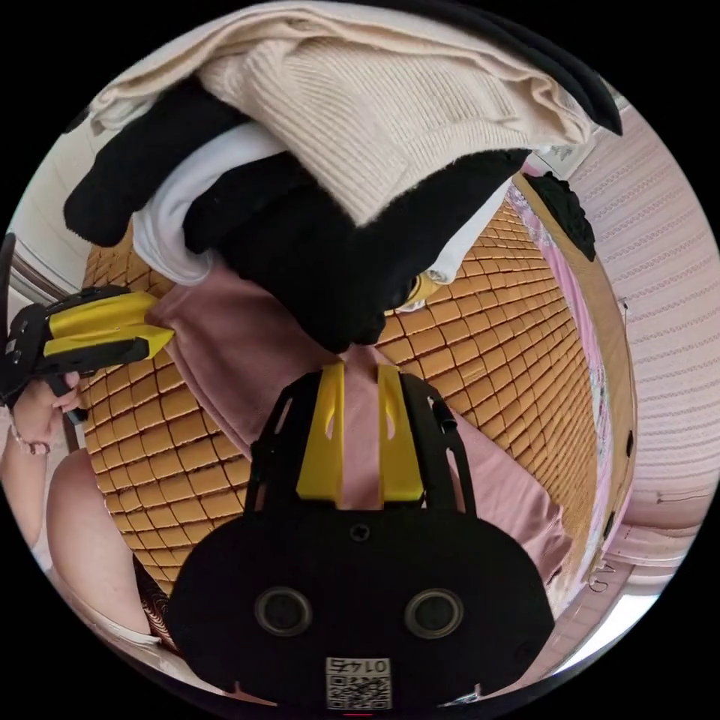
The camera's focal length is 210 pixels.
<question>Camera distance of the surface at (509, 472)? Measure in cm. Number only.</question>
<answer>20.1</answer>
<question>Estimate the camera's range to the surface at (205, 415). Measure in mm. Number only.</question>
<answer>146</answer>
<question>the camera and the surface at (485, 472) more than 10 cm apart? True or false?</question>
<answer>true</answer>
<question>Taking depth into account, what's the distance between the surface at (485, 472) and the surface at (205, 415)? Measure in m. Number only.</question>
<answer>0.283</answer>
